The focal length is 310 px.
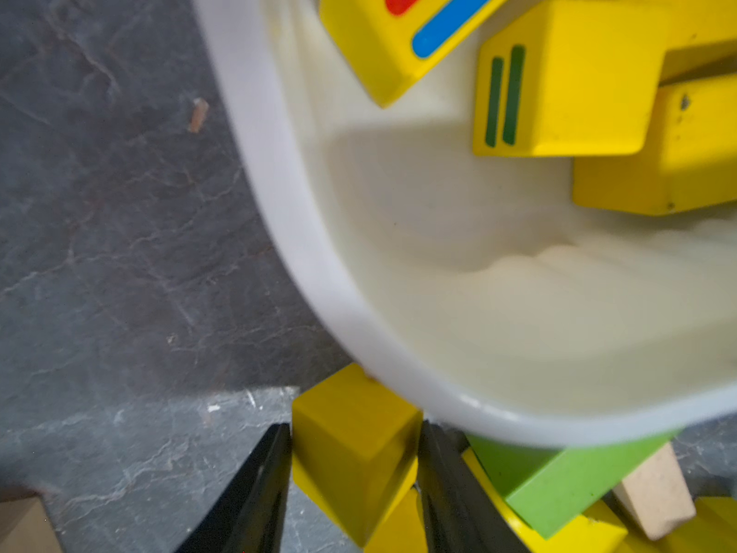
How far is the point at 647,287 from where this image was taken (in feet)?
0.246

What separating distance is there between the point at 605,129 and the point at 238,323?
0.109m

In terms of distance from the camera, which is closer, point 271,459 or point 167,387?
point 271,459

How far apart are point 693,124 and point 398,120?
0.227 feet

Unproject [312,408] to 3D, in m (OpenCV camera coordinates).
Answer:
(-0.016, 0.036, 0.089)

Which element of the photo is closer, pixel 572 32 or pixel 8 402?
pixel 572 32

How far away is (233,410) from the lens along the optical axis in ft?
0.353

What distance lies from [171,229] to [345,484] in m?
0.084

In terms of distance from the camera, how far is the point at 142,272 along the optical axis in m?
0.090

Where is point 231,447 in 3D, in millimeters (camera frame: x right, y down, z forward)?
(-50, 58, 111)

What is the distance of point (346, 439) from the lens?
0.081m

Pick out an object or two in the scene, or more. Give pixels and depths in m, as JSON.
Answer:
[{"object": "yellow block", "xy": [353, 432], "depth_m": 0.084}, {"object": "white tub", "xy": [289, 191], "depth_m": 0.031}]

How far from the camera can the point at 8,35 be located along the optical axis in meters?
0.070

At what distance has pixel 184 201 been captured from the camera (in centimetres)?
8.7

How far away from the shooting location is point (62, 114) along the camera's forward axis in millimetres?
76

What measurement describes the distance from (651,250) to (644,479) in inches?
4.08

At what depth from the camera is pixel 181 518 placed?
4.54 inches
